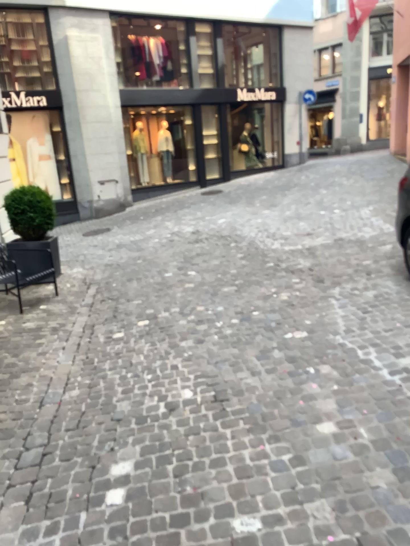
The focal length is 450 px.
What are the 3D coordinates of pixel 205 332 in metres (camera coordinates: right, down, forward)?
(0.01, 0.57, 3.90)

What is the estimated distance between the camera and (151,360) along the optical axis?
3506 millimetres

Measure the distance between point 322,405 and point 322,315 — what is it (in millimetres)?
1439

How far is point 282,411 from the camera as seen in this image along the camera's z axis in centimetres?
257

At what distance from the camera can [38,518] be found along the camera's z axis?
203 cm

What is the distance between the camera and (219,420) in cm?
258

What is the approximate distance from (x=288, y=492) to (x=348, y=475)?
0.29 metres

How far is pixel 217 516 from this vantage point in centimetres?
189

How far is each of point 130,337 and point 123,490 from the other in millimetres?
2020

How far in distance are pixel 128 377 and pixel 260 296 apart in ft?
6.04

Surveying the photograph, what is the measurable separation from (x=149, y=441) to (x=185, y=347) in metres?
1.22

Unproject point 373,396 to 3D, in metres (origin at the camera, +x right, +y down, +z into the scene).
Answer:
(0.98, 0.75, 2.57)

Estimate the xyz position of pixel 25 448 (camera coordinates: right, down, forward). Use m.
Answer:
(-1.03, 1.05, 2.59)

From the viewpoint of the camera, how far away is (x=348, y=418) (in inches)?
95.0

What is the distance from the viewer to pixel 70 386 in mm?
3277

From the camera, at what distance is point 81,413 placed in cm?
288

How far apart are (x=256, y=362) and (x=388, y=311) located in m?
1.34

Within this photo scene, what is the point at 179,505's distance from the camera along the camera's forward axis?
1.98 metres
